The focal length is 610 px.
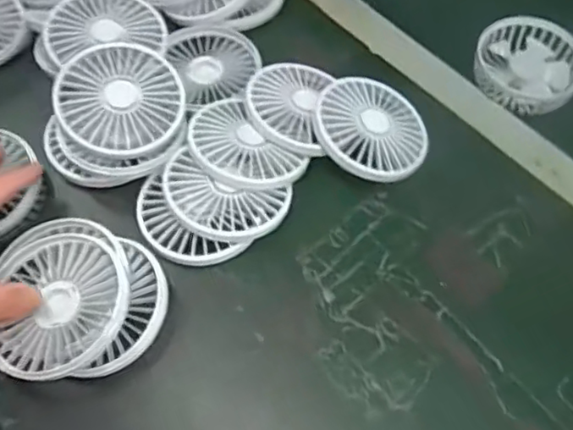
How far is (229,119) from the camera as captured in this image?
453 millimetres

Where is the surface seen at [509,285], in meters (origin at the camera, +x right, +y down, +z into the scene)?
(0.152, 0.048, 0.410)

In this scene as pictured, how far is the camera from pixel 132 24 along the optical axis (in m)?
0.477

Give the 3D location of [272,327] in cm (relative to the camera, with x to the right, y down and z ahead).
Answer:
(-0.9, 7.3, 40.1)

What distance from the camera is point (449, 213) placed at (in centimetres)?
43.4

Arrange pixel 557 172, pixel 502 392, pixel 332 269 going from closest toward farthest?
pixel 502 392, pixel 332 269, pixel 557 172

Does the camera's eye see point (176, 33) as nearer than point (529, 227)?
No

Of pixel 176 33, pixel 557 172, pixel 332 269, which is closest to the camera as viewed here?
pixel 332 269

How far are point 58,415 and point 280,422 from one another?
0.135m

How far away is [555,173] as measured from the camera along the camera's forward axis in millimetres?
462

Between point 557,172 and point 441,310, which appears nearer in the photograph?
point 441,310

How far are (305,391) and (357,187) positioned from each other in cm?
15.1

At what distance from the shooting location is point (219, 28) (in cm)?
51.3

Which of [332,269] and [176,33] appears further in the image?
[176,33]

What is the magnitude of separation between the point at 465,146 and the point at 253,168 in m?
0.167

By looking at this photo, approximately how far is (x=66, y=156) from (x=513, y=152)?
0.332 meters

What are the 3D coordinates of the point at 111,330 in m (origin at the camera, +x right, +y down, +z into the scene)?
(-0.101, 0.067, 0.361)

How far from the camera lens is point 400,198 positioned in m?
0.443

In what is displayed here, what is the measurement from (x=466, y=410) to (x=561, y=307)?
0.327 ft

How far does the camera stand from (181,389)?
1.262ft

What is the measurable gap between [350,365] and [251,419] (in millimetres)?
69

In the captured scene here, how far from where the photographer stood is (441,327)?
395mm

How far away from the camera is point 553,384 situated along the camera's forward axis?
373mm
